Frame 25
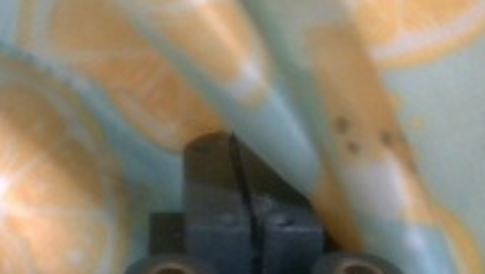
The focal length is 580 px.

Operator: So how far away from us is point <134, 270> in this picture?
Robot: 2.7 inches.
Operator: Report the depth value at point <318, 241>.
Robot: 3.0 inches.
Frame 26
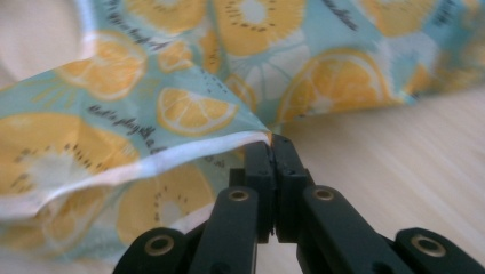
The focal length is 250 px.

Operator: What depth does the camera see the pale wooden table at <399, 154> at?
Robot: 6.5 inches.
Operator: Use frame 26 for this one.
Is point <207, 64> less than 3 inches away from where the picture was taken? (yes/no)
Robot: No.
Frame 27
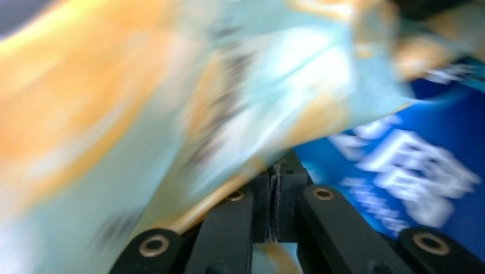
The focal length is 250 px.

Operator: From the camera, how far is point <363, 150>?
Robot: 4.3 inches.
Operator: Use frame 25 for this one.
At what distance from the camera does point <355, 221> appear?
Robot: 3.3 inches.
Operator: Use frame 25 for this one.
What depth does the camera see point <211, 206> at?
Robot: 3.2 inches.
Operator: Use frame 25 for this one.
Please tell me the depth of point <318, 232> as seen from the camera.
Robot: 3.0 inches.
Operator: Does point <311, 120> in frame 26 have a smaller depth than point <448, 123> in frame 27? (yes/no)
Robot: No.
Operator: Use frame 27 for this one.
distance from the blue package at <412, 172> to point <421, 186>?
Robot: 0.3 inches.
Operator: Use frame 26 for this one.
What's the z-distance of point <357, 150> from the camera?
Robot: 6.3 inches.
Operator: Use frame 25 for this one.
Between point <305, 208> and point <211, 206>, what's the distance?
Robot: 0.5 inches.
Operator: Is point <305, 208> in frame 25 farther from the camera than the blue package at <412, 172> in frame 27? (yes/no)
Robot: No.
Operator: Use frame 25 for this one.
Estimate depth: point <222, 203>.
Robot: 3.2 inches.
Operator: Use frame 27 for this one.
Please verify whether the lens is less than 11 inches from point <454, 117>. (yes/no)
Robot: Yes.
